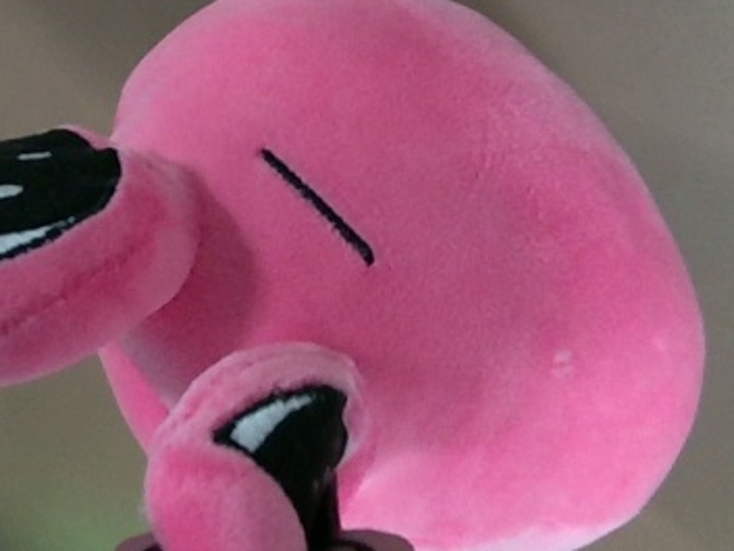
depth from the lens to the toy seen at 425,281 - 0.164 meters
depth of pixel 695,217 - 0.379 meters
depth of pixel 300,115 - 0.171 meters
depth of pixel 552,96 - 0.186 meters
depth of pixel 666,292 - 0.179 meters
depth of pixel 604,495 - 0.176 meters
